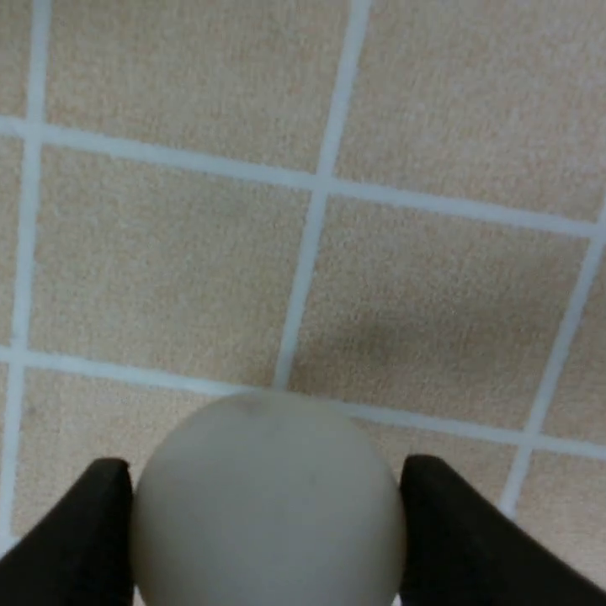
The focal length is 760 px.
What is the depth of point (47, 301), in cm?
13.4
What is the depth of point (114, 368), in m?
0.139
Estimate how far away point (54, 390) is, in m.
0.140
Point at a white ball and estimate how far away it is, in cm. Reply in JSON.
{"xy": [268, 514], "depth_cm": 9.9}
